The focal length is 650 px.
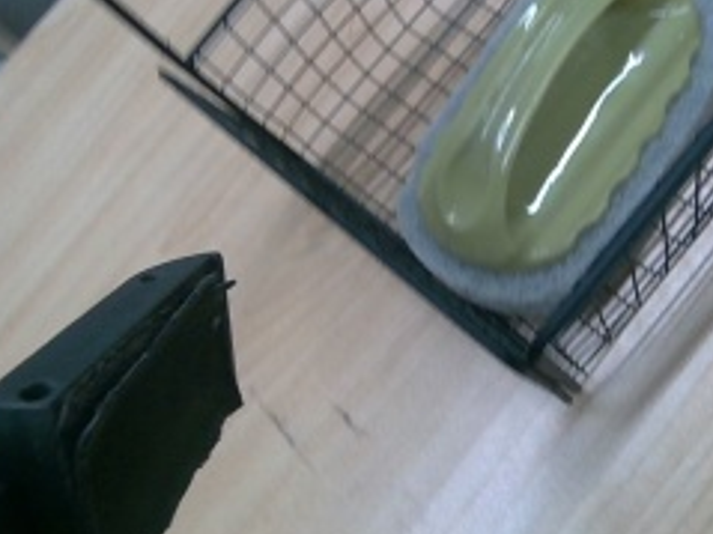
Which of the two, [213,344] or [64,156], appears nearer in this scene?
[213,344]

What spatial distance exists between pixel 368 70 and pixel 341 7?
0.132 feet

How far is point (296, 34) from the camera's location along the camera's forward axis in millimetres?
299

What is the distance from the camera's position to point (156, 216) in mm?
308

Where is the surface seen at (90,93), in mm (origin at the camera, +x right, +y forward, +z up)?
(-135, 354, 90)

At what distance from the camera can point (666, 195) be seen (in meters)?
0.125

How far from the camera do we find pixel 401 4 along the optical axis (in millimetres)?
276

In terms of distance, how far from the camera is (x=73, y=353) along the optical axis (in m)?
0.070

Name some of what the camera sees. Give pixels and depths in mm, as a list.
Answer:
- scrubber (562, 108): 185 mm

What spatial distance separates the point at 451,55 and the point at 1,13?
160.1 centimetres

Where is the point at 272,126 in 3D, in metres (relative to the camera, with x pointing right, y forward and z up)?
(-0.035, 0.288, 0.061)

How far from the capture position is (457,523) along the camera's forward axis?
8.19 inches

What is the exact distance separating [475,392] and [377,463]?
0.042m

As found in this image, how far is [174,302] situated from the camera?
8.2 cm

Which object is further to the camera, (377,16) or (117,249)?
(117,249)

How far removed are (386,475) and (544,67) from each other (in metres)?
0.143

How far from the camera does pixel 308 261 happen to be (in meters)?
0.262

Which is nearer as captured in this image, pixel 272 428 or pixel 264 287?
pixel 272 428
